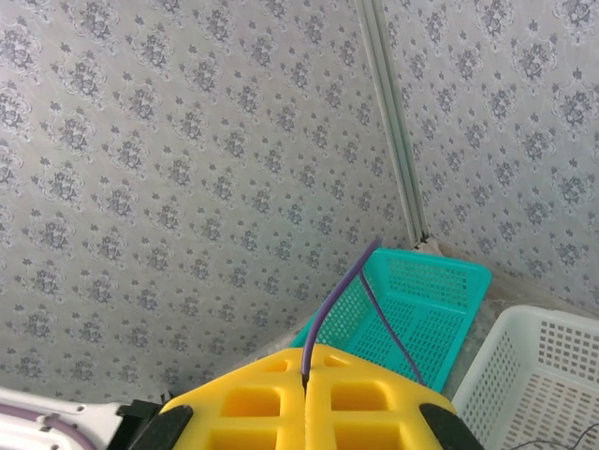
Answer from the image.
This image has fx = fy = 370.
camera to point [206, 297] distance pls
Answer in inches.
30.5 inches

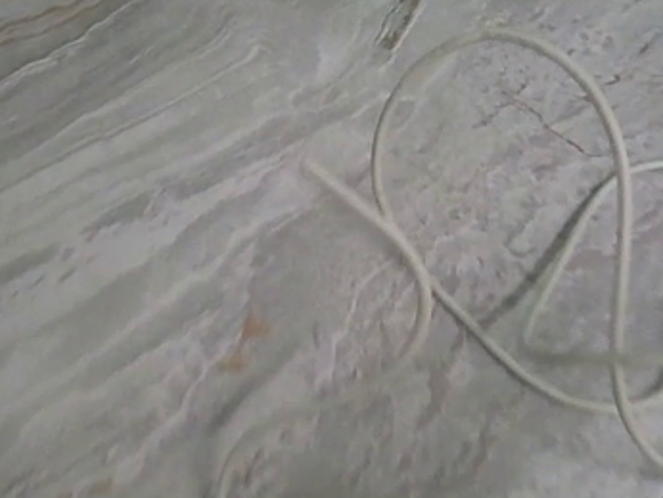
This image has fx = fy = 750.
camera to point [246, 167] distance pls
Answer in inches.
5.7 inches

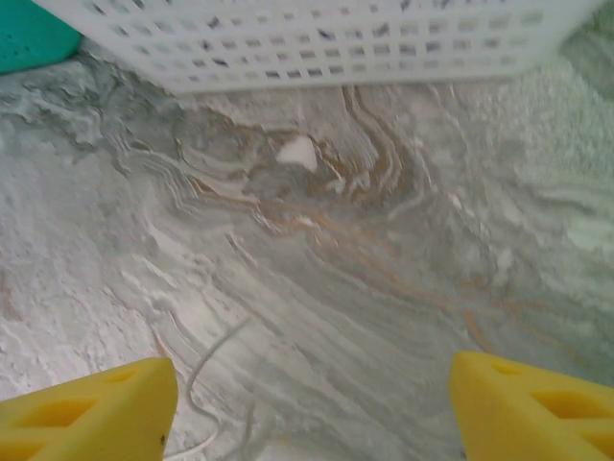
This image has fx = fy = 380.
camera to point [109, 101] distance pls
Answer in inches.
9.0 inches

